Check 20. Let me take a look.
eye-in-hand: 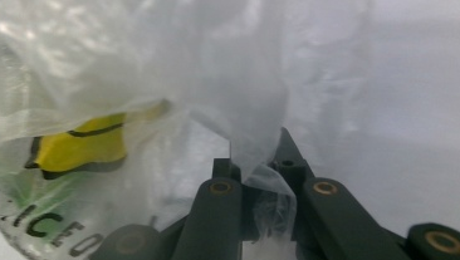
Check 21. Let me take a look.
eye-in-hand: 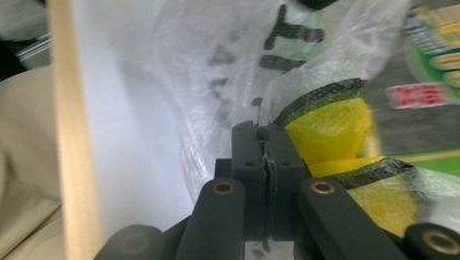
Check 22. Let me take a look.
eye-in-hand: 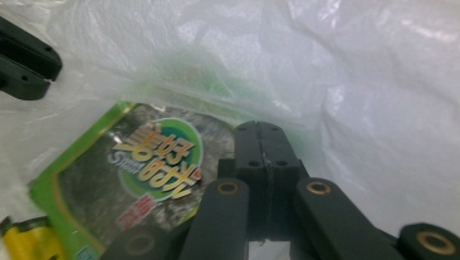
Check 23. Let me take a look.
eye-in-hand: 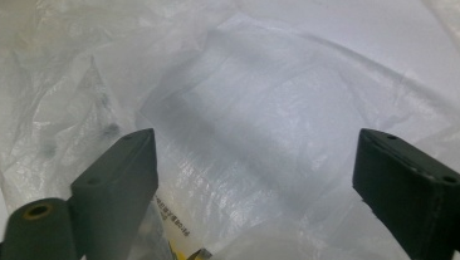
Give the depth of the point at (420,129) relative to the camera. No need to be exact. It's about 17 centimetres away.
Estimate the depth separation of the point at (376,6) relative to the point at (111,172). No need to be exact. by 16 centimetres
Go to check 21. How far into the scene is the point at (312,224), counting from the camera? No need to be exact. About 6 centimetres from the camera.
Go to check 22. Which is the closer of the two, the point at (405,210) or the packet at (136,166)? The point at (405,210), I think.
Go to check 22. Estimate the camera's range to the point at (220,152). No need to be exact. The depth is 15 centimetres.
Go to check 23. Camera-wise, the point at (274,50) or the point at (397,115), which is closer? The point at (397,115) is closer.
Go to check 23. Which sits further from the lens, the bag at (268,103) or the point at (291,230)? The bag at (268,103) is deeper.
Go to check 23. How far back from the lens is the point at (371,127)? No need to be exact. It's 18 centimetres away.
